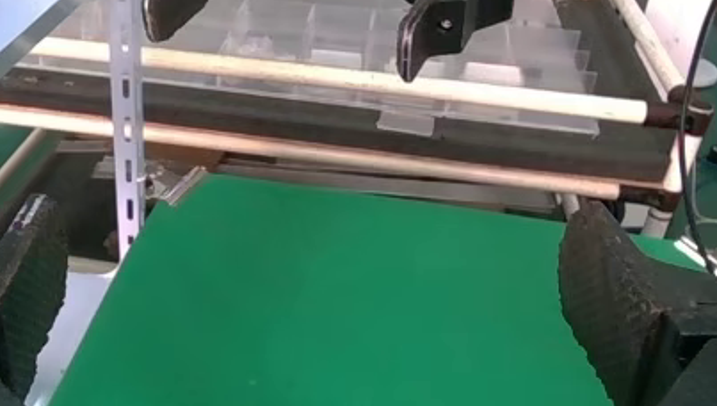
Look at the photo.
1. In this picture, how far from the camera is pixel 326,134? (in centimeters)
approximately 100.0 cm
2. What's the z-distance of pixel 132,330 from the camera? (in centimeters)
approximately 63.0 cm
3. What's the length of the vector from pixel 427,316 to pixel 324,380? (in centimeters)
approximately 12.0 cm
